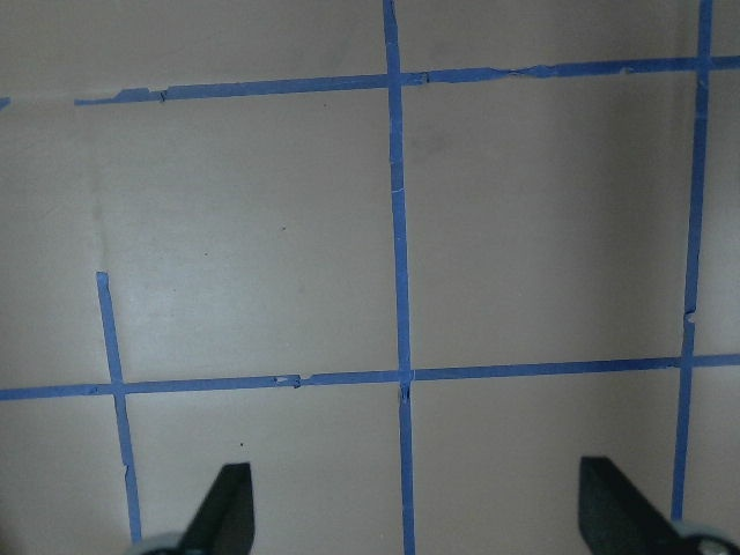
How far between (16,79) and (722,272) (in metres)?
0.583

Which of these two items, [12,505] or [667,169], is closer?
[667,169]

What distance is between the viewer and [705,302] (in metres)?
0.443

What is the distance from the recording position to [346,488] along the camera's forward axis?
1.557 ft

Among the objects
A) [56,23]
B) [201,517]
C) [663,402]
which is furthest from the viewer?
[663,402]

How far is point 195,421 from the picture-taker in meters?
0.464

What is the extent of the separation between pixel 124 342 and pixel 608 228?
16.14 inches

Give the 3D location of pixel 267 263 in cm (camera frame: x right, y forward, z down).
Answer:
(-8.5, 43.9, -1.2)

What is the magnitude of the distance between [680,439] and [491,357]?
0.182 meters

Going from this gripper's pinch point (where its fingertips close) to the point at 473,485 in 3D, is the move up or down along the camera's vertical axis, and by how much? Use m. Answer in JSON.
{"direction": "down", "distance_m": 0.125}

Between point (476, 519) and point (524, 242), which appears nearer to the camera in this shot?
point (524, 242)

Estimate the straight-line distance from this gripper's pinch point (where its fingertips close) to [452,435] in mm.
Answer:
320

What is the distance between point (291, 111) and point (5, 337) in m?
0.307

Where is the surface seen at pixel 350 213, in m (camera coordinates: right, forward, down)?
(-0.017, 0.432, -0.052)

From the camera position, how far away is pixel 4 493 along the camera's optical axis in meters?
0.477

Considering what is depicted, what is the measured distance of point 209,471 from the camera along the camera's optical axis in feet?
1.549

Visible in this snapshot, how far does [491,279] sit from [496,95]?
14.4 cm

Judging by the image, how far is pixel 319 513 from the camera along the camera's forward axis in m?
0.479

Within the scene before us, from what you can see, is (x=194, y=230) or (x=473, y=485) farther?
(x=473, y=485)

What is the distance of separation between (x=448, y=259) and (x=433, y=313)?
0.154 feet

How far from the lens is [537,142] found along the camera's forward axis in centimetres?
42.1

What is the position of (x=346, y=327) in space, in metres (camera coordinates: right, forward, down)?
(-0.022, 0.448, 0.042)

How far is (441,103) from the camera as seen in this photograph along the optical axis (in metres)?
0.416

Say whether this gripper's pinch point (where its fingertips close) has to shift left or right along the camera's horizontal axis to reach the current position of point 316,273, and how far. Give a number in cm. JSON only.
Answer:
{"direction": "left", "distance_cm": 5.8}

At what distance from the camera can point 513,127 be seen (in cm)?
41.9

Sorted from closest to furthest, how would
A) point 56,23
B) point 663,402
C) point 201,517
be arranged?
point 201,517 → point 56,23 → point 663,402

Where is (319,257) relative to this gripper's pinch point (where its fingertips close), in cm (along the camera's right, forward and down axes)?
(-5.5, 27.8, -7.4)
